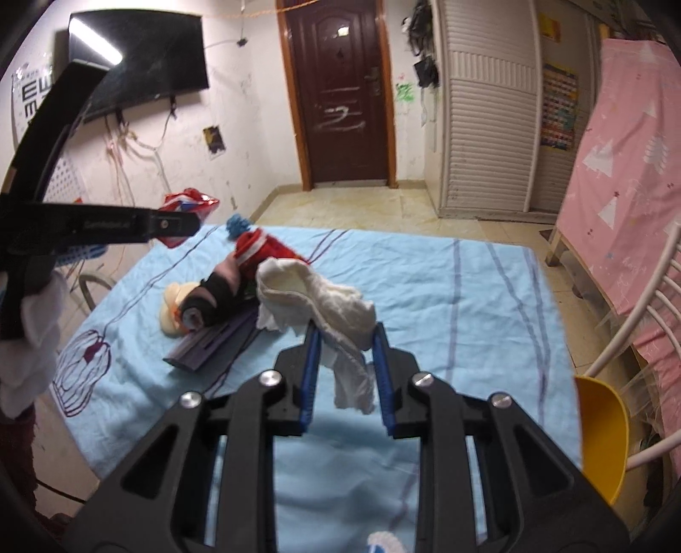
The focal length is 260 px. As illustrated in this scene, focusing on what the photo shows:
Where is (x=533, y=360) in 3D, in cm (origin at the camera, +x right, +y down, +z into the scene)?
(15.7, 7.7, 16.7)

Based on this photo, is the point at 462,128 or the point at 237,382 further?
the point at 462,128

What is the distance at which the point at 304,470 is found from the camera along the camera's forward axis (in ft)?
0.414

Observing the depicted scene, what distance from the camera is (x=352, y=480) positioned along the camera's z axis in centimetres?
11.8

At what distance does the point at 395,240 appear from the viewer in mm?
312

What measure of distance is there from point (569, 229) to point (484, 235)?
25.43 inches

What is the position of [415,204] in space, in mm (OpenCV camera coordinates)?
(584, -529, 2075)

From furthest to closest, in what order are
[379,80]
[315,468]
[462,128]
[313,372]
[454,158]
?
[379,80], [454,158], [462,128], [315,468], [313,372]

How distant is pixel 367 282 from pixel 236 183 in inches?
73.25

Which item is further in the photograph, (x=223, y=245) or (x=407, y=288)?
(x=223, y=245)

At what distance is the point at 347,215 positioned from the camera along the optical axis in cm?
201.5

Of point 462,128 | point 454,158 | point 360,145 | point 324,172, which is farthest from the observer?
point 324,172

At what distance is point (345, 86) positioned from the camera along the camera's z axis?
1.892 metres

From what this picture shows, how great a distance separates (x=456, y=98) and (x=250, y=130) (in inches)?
64.17

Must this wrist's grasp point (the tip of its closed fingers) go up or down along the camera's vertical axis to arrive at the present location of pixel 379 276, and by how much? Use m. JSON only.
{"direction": "up", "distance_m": 0.028}

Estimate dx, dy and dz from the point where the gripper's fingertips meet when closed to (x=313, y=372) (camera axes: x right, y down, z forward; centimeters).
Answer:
(-1.2, 0.1, -4.1)

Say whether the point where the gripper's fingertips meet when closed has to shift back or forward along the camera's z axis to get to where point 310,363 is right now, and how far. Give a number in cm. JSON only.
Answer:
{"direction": "back", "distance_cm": 4.1}

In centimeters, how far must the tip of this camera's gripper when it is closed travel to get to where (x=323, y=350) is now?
1.8

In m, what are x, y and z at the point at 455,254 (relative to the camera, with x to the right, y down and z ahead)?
(0.128, -0.016, 0.286)

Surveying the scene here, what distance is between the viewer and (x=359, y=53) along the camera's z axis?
168.3 centimetres

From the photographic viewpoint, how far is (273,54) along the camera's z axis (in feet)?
5.469

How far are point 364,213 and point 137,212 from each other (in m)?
1.975

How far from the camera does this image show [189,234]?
166 mm

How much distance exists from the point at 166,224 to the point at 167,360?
0.123 meters

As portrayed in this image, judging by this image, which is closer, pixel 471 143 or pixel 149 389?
pixel 149 389

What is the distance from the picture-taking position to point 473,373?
0.172 metres

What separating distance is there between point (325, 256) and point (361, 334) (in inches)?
8.04
